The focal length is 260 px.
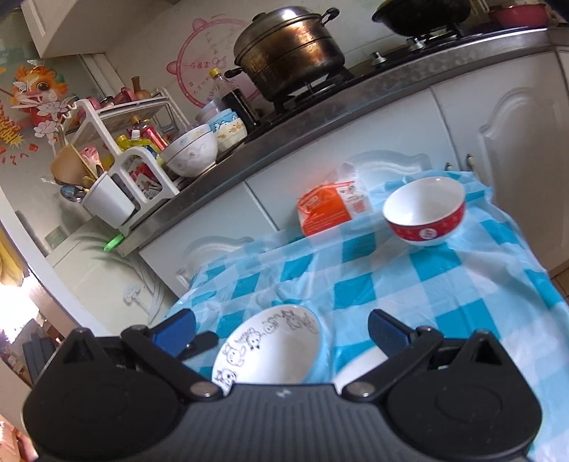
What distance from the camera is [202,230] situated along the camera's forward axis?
583mm

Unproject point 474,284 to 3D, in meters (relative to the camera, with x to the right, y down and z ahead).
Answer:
(0.196, 0.036, 0.219)

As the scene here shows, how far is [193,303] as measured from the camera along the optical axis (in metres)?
0.507

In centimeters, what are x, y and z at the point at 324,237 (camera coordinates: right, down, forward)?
(6.8, -1.8, 43.3)

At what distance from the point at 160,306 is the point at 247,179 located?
51.2 cm

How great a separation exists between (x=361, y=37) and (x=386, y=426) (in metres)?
1.012

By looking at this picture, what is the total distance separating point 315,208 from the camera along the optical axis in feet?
1.413

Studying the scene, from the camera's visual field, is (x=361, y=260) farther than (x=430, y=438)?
Yes

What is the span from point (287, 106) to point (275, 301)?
52.6cm

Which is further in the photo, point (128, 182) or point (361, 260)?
point (128, 182)

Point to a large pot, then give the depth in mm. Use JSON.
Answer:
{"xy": [288, 46], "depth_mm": 461}

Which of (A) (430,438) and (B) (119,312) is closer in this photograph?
(A) (430,438)

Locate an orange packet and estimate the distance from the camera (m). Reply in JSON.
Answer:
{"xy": [327, 210], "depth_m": 0.417}

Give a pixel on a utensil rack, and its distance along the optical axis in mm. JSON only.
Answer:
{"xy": [117, 171], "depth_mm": 514}

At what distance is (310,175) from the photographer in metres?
0.478

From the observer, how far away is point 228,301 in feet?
1.502

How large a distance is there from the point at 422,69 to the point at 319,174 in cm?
27.2

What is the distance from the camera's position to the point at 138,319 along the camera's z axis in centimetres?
67.4

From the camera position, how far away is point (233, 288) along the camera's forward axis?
1.602 feet

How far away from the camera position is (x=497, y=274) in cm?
20.2
